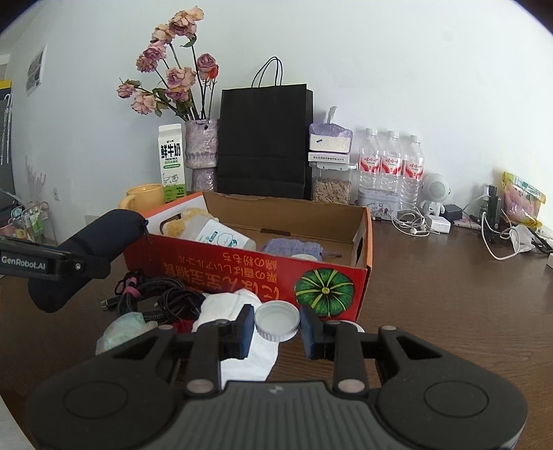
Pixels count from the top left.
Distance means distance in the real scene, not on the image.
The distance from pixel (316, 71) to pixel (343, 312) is 68.6 cm.
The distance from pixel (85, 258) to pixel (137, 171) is 96.0 cm.
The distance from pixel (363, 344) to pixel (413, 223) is 57.1 cm.
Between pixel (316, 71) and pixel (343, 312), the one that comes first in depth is pixel (343, 312).
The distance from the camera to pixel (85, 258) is 15.1 cm.
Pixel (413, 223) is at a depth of 56.3 cm.
